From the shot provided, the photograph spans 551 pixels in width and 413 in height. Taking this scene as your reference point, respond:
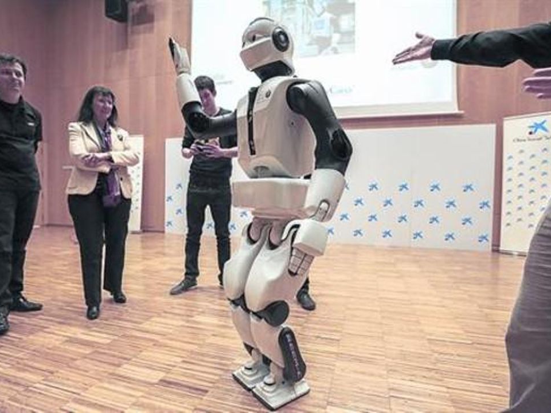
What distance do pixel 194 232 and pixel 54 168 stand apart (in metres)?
5.81

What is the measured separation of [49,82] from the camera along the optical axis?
7074 mm

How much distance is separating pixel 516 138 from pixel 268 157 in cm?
419

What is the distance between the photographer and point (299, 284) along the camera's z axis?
4.26 feet

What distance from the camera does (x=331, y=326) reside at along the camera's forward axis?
6.90 feet

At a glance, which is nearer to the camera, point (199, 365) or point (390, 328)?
point (199, 365)

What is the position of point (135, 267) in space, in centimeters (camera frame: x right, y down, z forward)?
(-131, 57, 353)

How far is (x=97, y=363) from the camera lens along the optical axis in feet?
5.42

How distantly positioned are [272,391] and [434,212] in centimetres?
398

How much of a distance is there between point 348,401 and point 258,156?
0.93 meters

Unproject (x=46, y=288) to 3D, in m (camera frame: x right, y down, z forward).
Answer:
(-1.71, 0.61, 2.83)

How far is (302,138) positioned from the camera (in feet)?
4.49

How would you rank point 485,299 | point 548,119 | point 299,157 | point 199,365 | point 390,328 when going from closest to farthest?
point 299,157, point 199,365, point 390,328, point 485,299, point 548,119

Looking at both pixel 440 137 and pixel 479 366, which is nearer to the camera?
pixel 479 366

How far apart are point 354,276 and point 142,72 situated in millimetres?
5029

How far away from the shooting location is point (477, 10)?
4693mm

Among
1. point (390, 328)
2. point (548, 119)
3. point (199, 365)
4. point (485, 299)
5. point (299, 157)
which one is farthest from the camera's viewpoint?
point (548, 119)

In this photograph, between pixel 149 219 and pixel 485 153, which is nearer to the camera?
pixel 485 153

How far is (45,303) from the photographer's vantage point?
246cm

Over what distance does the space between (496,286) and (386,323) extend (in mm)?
1329

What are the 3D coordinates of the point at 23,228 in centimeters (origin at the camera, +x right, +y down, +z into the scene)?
(-149, 13, 224)

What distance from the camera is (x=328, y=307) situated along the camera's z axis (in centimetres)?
244

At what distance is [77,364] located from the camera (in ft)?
5.39
